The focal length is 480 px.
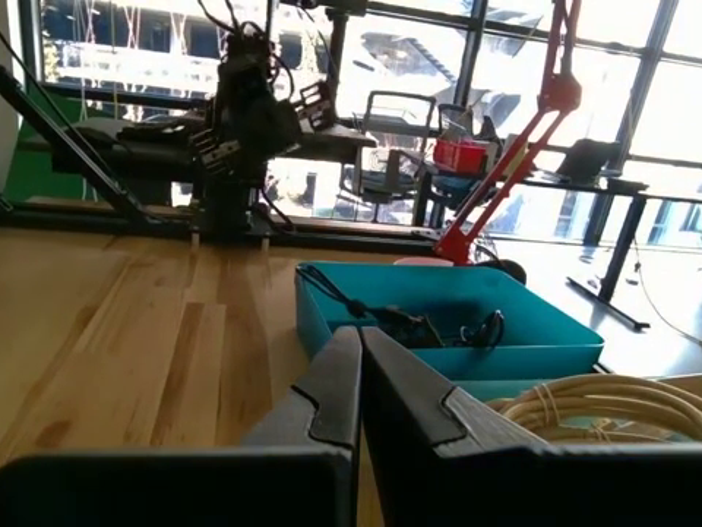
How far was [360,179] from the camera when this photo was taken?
327.7cm

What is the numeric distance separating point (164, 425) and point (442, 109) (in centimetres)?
324.5

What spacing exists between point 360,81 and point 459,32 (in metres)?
0.812

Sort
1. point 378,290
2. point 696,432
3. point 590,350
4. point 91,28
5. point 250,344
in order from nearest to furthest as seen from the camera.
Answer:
point 696,432
point 590,350
point 250,344
point 378,290
point 91,28

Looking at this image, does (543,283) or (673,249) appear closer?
(543,283)

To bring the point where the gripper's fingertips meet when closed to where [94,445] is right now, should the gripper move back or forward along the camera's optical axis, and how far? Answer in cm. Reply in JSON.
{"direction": "forward", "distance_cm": 20.2}

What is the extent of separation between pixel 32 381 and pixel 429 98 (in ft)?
11.124

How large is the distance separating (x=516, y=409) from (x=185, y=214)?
64.1cm

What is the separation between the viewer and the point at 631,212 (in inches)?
125.09

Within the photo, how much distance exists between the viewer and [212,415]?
36.2 centimetres

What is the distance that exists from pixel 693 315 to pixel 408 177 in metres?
2.105

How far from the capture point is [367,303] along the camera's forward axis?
550 millimetres

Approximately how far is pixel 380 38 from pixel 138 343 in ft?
11.589

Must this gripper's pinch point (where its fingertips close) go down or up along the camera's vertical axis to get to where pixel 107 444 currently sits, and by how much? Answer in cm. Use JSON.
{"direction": "down", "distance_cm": 10.6}

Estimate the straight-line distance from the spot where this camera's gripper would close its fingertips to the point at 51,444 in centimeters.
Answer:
30.4

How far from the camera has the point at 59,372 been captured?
1.241 feet

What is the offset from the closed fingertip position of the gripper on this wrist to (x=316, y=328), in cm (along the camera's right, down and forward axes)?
(-3.4, 3.9, 30.7)

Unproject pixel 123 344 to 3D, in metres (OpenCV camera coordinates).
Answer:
(-0.215, 0.077, 0.432)

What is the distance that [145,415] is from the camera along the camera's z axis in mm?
349

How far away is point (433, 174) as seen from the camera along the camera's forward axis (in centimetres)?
277.8

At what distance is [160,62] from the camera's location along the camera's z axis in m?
3.205

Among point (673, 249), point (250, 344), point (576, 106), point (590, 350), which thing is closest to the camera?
point (590, 350)

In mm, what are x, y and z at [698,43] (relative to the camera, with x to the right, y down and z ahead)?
(2724, -1733, 3888)

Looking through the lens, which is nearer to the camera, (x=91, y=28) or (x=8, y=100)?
(x=8, y=100)

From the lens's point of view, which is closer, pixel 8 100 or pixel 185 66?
pixel 8 100

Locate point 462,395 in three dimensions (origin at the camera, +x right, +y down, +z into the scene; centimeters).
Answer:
(1.7, 2.0, 7.3)

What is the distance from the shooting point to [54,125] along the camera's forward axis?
2.209 ft
